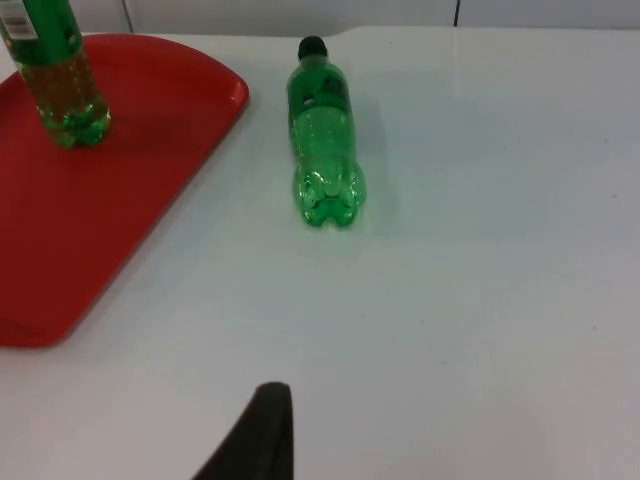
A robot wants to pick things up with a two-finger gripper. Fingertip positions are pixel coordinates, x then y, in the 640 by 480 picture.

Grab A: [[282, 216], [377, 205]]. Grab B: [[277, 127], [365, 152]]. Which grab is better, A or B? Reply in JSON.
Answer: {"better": "B", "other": "slips"}

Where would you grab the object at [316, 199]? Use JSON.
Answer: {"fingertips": [[277, 120], [361, 114]]}

